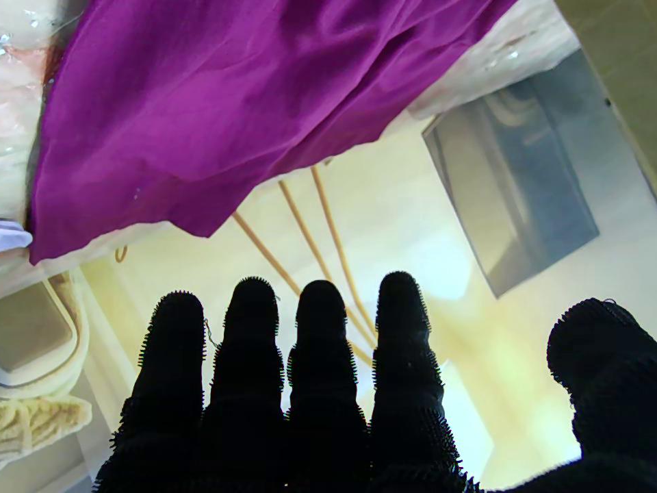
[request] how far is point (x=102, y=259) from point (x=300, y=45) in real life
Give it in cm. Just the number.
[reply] 44.5
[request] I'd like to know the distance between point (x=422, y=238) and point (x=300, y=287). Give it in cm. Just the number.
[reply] 25.8
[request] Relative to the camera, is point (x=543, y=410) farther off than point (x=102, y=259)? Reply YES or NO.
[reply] YES
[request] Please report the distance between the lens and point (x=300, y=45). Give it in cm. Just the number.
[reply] 22.4
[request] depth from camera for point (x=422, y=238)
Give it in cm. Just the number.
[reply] 72.0
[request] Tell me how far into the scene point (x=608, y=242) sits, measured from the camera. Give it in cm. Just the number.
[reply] 89.8
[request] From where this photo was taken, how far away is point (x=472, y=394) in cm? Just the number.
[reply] 70.3
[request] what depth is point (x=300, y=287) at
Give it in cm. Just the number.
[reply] 63.1
